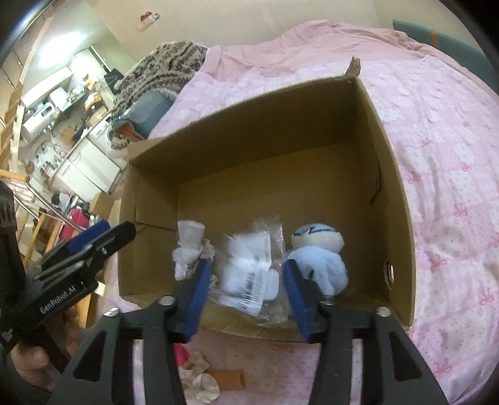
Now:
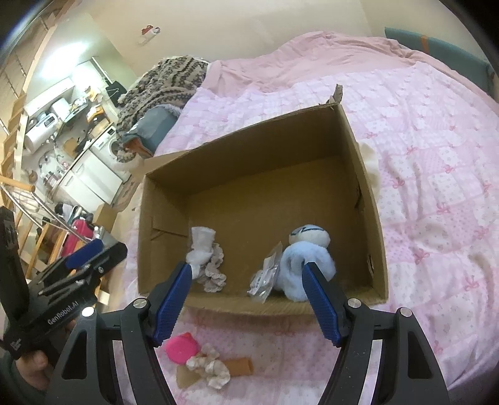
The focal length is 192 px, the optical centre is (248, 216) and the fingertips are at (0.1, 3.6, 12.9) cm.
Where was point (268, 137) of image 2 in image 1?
[269, 114]
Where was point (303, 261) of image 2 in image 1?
[312, 272]
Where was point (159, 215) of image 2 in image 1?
[143, 206]
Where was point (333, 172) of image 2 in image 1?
[345, 160]
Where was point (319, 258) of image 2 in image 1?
[332, 268]
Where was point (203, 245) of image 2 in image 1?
[191, 241]
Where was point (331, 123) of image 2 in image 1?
[347, 100]
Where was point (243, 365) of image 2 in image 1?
[234, 379]
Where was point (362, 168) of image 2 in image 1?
[388, 150]
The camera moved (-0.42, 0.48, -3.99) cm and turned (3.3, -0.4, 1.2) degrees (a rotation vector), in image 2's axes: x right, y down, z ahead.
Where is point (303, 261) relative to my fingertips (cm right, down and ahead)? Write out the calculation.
Same point in image 1: (312, 272)
Lens distortion: small
Without the rotation = (312, 272) rotated by (-3.3, 0.4, -1.2) degrees = (316, 283)
Shift in y = 283 − 261 = 22 px
Pixels from centre = 283 − 216 = 67 px
Depth = (focal length × move down − pixels from centre × move ahead) ÷ shift = (192 × 0.48 − 67 × (-3.99)) ÷ 22 = (92.16 − (-267.33)) ÷ 22 = 359.49 ÷ 22 = 16.3 cm
Right of the camera ≈ 5.0 cm
Down from the camera ≈ 4.0 cm
Offset = (right, down, depth) − fingertips = (5.0, 4.0, 16.3) − (0.1, 3.6, 12.9) = (4.9, 0.4, 3.4) cm
Would the fingertips close on that exact spot? no
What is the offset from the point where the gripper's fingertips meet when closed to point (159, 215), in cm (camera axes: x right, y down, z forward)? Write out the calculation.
Same point in image 1: (143, 206)
Lens distortion: too large to triangulate
Depth ≈ 27.7 cm
Right of the camera ≈ -13.8 cm
Down from the camera ≈ -0.1 cm
Offset = (right, down, depth) − fingertips = (-13.8, -0.1, 27.7) − (0.1, 3.6, 12.9) = (-13.9, -3.7, 14.8) cm
Would the fingertips close on that exact spot? no
